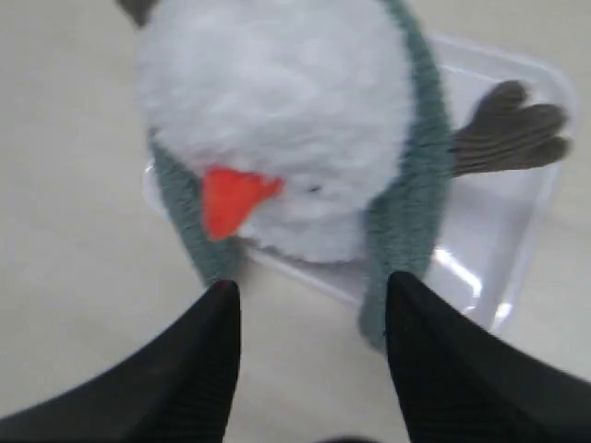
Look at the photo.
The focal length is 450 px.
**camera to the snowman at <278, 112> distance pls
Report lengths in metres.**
0.129 m.

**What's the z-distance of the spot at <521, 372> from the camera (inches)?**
2.7 in.

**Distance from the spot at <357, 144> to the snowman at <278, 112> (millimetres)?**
27 mm.

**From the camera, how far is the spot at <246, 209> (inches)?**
5.7 in.

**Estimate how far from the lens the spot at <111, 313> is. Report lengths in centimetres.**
32.9 cm.

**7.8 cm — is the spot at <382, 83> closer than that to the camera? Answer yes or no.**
No.

